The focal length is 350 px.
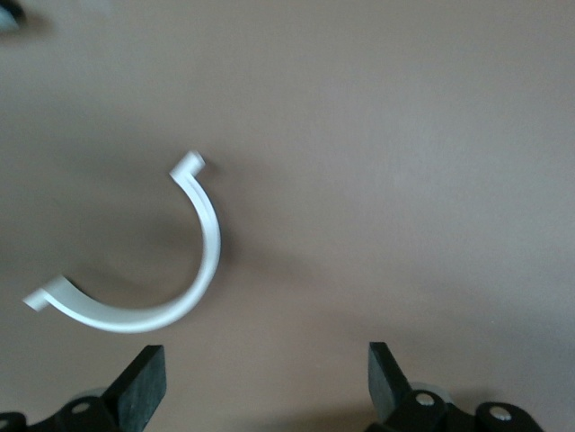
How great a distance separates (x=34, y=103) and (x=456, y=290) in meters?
0.40

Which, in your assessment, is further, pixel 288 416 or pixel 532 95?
pixel 288 416

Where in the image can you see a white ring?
(210, 242)

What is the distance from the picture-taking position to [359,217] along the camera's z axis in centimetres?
31.0

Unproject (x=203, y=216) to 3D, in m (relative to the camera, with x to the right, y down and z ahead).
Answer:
(-0.073, -0.003, 0.292)

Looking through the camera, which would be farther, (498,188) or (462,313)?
(462,313)

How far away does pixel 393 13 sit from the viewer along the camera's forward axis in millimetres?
276

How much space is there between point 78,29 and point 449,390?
46.6 centimetres

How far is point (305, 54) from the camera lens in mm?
280

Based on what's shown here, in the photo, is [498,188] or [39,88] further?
[498,188]

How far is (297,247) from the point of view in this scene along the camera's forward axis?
31.4 centimetres

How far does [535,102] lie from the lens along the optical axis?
0.965ft

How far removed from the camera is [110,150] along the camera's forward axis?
11.45 inches

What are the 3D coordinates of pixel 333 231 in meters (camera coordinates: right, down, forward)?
(0.039, 0.011, 0.312)

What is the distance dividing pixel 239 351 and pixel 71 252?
17.7 centimetres

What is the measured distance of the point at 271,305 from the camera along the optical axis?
1.066 feet

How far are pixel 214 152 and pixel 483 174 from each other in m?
0.24

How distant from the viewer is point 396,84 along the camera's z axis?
28.8 cm
